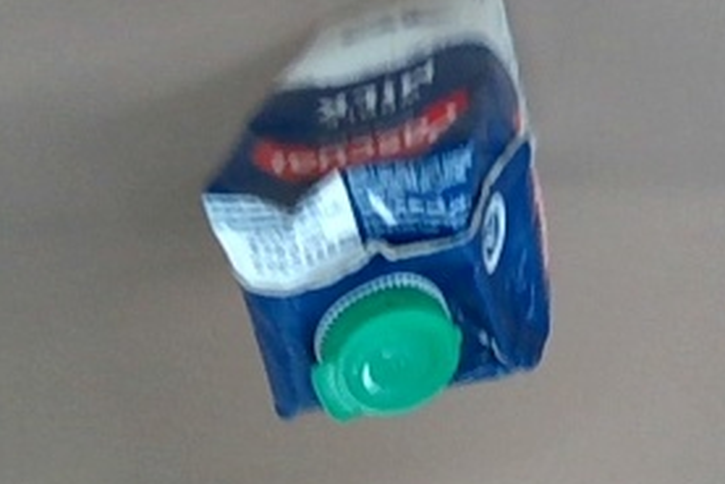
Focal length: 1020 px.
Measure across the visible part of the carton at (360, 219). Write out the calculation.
True span: about 7.8 cm
Edge pixels: (227, 264), (533, 162)
Apparent span = sqrt((533 - 227)^2 + (264 - 162)^2) = 323 px
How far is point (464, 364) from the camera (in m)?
0.24
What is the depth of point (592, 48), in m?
0.41
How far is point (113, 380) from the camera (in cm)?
46.3
